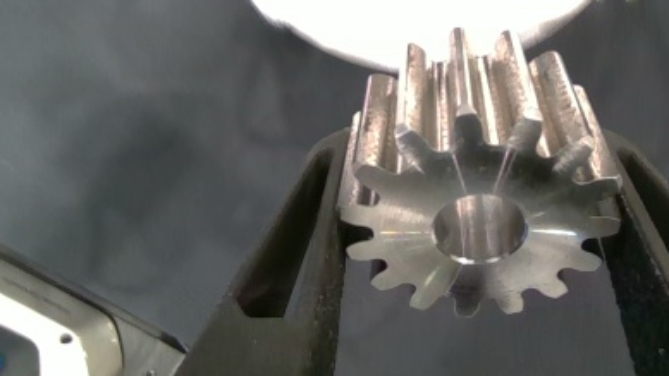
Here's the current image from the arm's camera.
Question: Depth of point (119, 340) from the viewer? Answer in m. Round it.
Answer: 0.40 m

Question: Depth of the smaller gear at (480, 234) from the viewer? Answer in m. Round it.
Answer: 0.10 m

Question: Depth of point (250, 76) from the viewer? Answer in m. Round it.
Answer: 0.21 m

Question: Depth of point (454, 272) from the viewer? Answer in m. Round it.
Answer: 0.10 m

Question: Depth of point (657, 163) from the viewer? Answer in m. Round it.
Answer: 0.20 m

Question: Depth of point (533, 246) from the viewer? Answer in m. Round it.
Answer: 0.10 m

